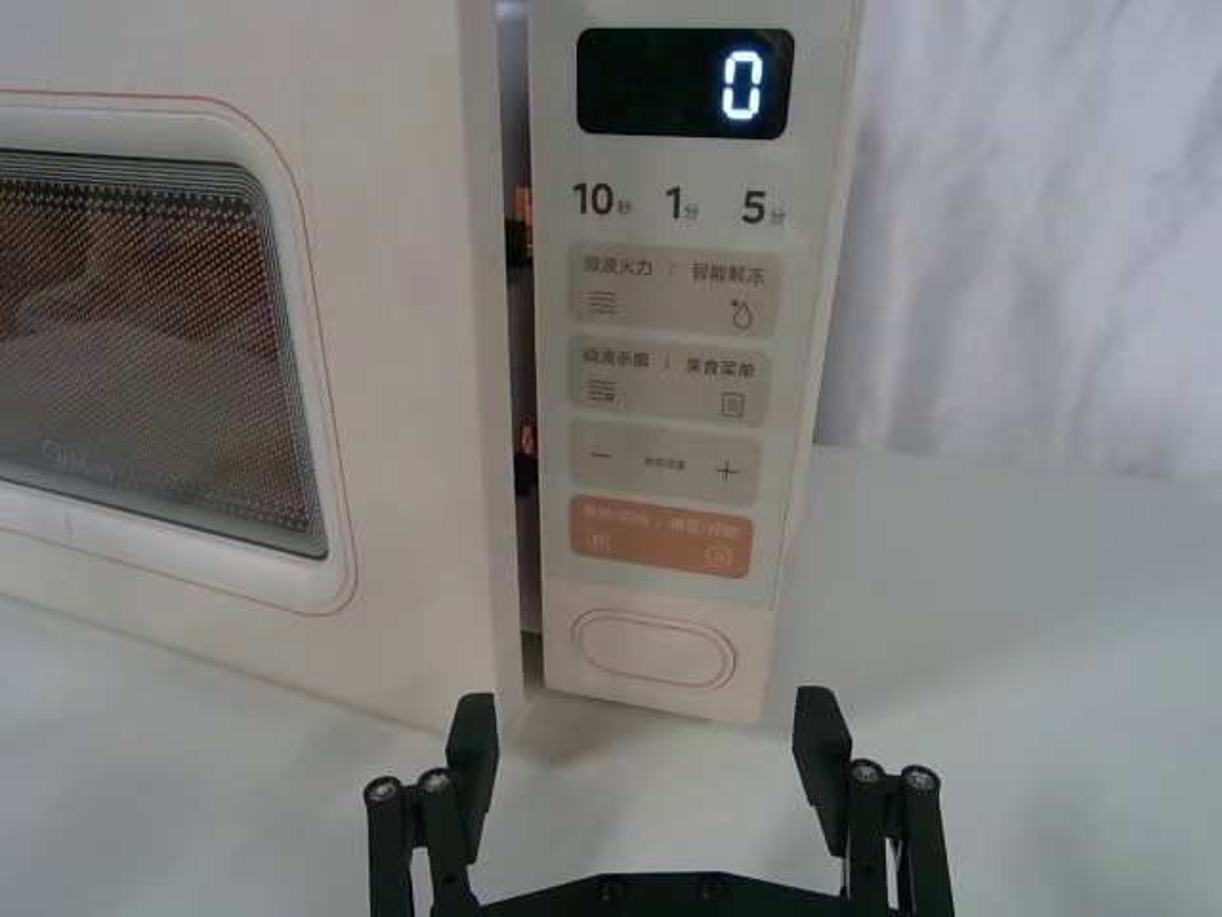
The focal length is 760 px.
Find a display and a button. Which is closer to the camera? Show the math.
Display: at (646, 81), depth ≈ 18.4 cm
Button: at (684, 654), depth ≈ 25.9 cm
Compare the depths: 18.4 < 25.9
Closer to the camera: display
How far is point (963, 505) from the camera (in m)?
0.444
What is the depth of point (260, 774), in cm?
26.2
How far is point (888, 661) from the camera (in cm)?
32.2
